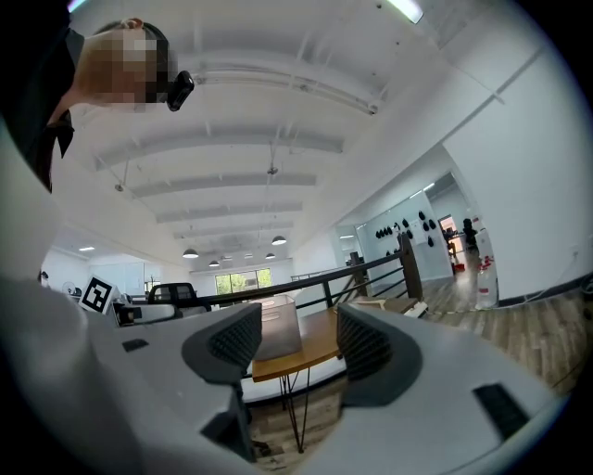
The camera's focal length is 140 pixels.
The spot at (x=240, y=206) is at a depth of 470.7 centimetres.
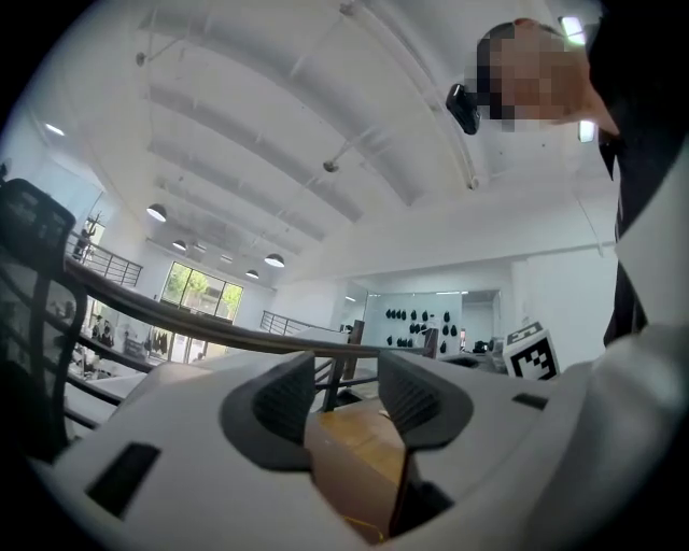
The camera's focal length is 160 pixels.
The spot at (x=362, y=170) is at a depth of 255.5 centimetres.
